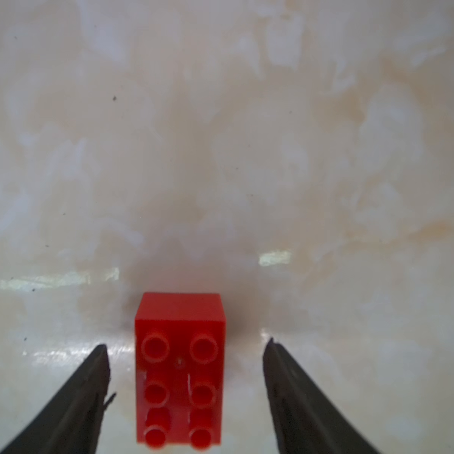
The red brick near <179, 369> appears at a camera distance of 8 centimetres.
